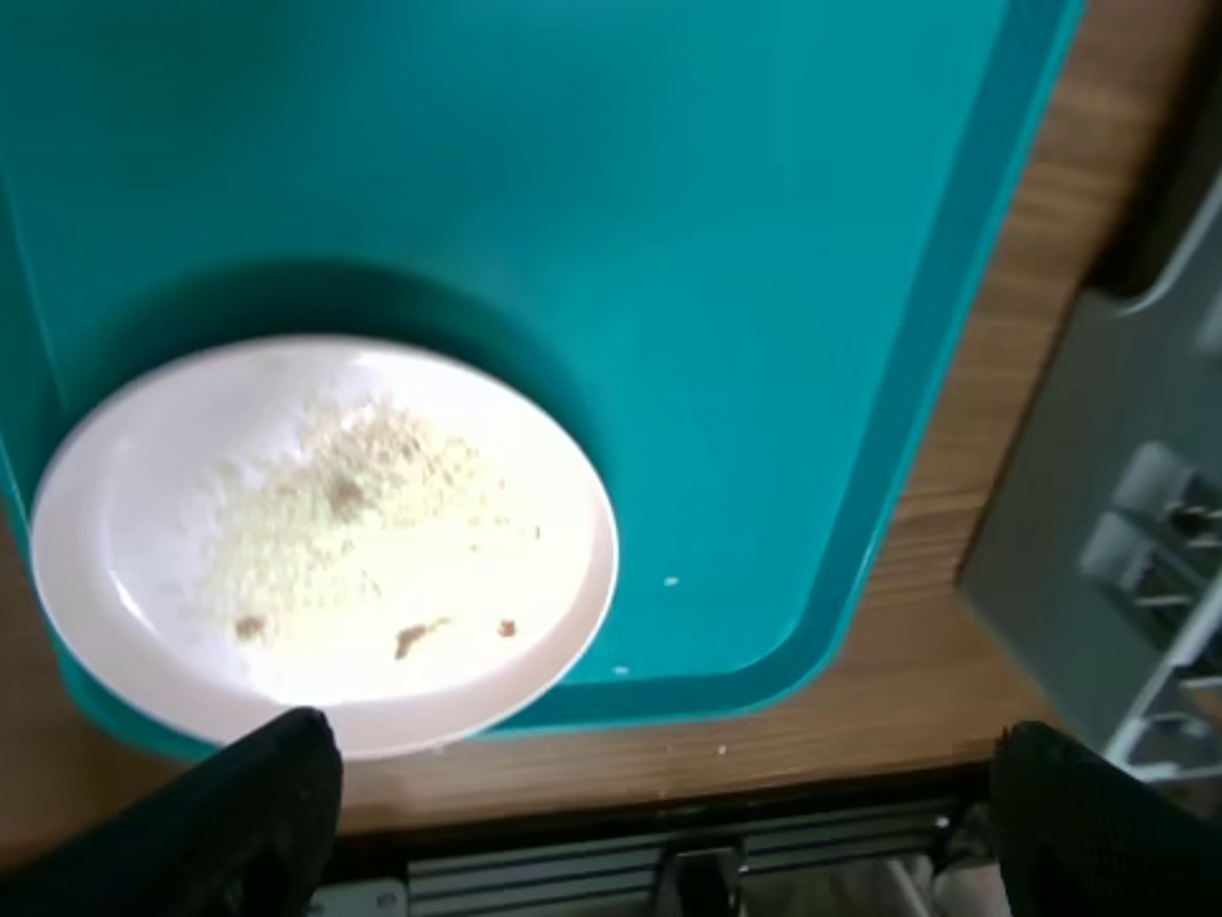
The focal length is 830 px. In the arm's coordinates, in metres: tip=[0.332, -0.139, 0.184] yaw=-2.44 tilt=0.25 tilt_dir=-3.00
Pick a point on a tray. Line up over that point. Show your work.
Tray: at (647, 199)
Spot straight below the gripper: (534, 231)
Error right in the image: about 0.035 m
Error up in the image: about 0.007 m
Image right, in the arm's axes = (cos(yaw), sin(yaw)) = (cos(-2.44), sin(-2.44)) = (-0.764, -0.645)
Image up, in the arm's axes = (-sin(yaw), cos(yaw)) = (0.645, -0.764)
Move = error right * image right + error up * image up = 0.035 * (-0.764, -0.645) + 0.007 * (0.645, -0.764) = (-0.022, -0.028) m
Target = tip + move = (0.332, -0.139) + (-0.022, -0.028) = (0.310, -0.167) m
Length of the move = sqrt((-0.022)^2 + (-0.028)^2) = 0.036 m
Lined up before moving (within 0.02 m)? 0.036 >= 0.02, so no
